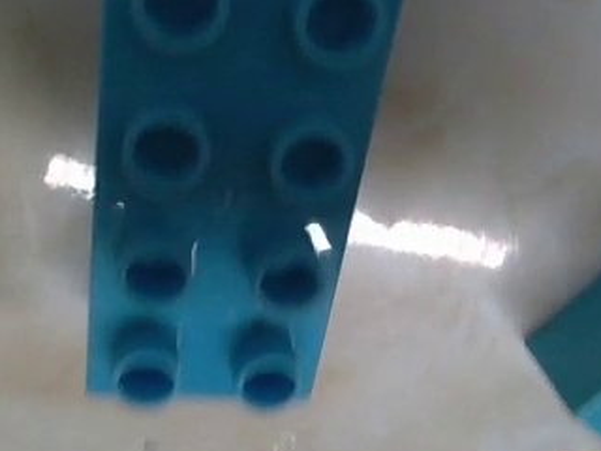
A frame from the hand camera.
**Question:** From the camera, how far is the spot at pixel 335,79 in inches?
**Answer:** 3.1 inches

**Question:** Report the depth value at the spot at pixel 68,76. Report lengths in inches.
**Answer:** 3.8 inches

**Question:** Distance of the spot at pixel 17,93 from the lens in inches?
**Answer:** 3.8 inches

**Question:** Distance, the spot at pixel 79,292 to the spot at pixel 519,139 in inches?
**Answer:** 2.8 inches

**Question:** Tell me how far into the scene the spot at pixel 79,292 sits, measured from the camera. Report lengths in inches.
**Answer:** 4.5 inches

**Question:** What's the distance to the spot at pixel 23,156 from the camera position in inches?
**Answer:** 4.0 inches

